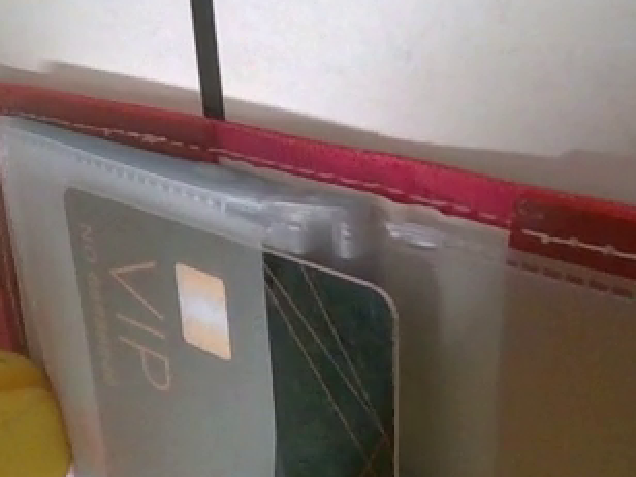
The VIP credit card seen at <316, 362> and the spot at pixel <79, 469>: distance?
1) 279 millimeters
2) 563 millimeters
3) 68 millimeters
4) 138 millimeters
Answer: 3
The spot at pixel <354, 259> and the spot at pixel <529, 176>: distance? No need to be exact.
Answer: 20 millimeters
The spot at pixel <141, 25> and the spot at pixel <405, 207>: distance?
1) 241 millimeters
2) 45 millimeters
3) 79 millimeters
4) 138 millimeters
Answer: 2
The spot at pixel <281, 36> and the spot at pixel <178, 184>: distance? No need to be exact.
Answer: 21 millimeters
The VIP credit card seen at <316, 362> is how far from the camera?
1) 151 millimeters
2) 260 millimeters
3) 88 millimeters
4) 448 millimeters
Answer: 3
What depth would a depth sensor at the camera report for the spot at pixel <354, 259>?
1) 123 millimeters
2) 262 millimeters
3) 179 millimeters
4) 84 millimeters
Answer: 4
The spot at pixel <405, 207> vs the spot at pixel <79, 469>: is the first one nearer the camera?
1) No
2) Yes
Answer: 2
